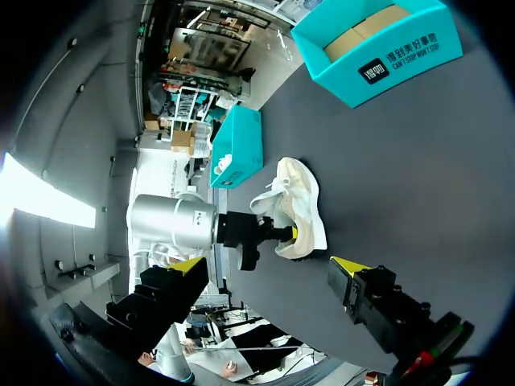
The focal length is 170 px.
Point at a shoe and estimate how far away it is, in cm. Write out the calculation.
Pixel: (299, 205)
Edges: (273, 177), (315, 250)
Size in pixels = √((315 − 273)² + (250 − 177)²) = 84 px
Physical size ≈ 21.4 cm
Depth = focal length × physical size / size in pixels = 170 × 21.4 / 84 = 43.3 cm
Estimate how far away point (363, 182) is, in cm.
31.8
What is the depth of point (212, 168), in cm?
93.3
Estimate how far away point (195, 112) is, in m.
3.460
